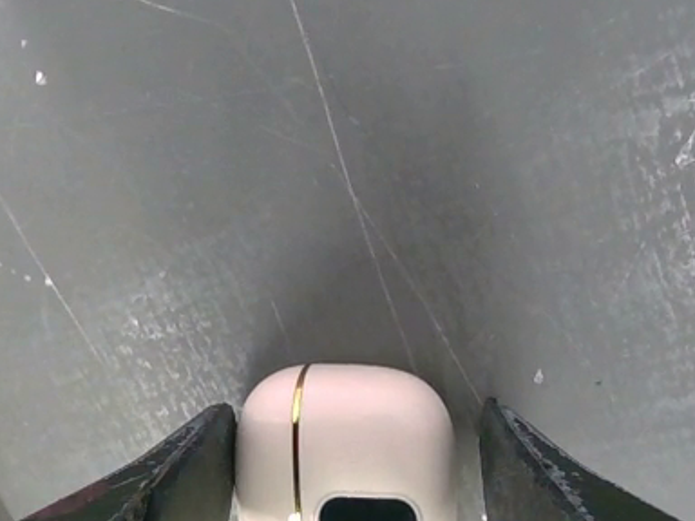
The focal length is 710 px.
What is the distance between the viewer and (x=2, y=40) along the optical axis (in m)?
0.146

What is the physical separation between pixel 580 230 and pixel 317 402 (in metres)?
0.060

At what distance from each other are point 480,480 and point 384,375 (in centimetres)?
3.5

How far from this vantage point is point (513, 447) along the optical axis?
0.114 m

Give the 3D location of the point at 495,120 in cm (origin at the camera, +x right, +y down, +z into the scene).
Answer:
(2.8, -2.6, 13.4)

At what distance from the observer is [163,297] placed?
153 millimetres

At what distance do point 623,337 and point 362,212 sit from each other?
5.8cm

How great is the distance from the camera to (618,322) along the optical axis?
5.48 inches

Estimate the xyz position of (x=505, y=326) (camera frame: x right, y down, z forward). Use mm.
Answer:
(32, 14, 143)

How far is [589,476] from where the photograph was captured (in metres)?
0.099

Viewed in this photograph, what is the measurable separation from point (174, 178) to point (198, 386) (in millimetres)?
46

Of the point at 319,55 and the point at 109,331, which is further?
the point at 109,331

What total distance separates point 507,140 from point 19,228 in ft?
0.340

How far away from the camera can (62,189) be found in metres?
0.151

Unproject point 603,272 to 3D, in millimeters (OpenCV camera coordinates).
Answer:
(50, 2, 137)

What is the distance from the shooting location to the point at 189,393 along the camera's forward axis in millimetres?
158

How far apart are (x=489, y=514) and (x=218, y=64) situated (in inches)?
3.97

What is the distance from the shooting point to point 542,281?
0.140m

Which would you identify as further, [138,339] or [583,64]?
[138,339]

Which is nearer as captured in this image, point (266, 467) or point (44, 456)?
point (266, 467)

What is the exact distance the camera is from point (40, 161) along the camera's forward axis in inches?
5.93
